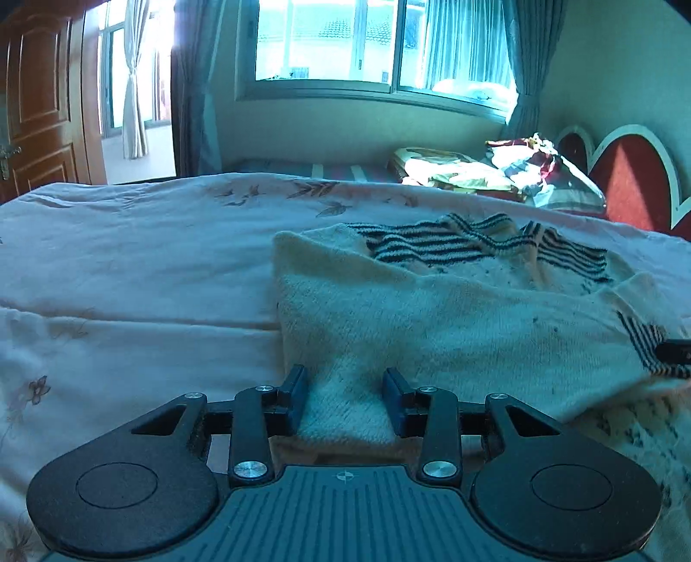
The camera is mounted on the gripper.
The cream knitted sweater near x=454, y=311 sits 20 cm from the camera.
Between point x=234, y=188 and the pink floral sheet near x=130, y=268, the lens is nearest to the pink floral sheet near x=130, y=268.
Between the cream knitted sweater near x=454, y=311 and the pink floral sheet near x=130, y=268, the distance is 26 cm.
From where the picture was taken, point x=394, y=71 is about 151 cm away.
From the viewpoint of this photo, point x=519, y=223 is 38 cm away.
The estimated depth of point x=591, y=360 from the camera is 17 cm.
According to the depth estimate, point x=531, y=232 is 33 cm from the camera.
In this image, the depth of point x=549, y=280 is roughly 26 cm.
